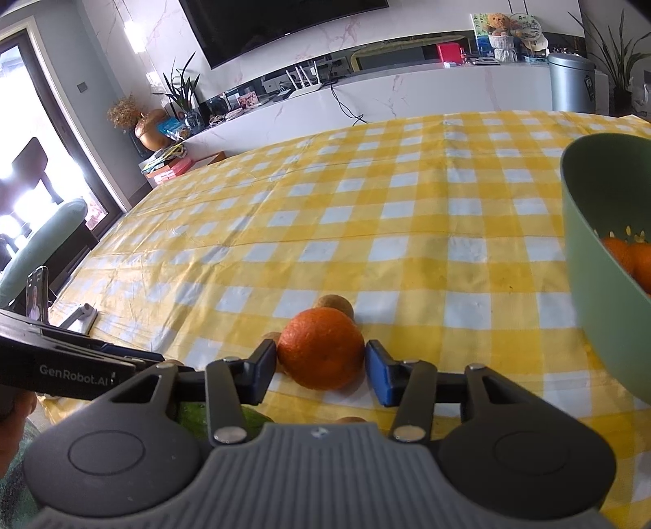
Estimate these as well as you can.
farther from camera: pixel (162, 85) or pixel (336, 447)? Pixel (162, 85)
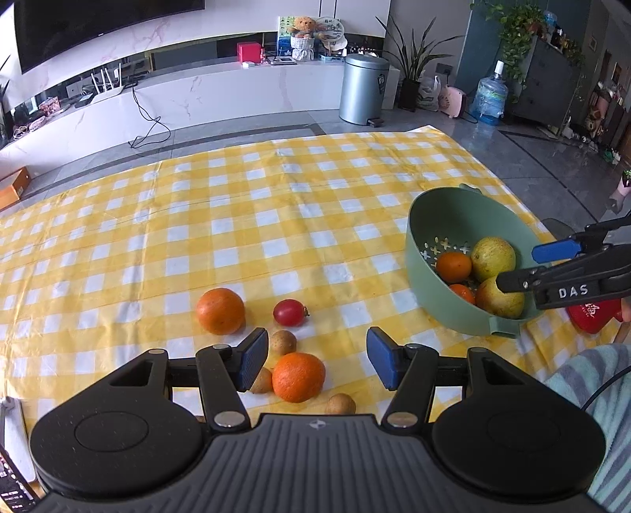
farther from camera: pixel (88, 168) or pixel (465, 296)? Pixel (88, 168)
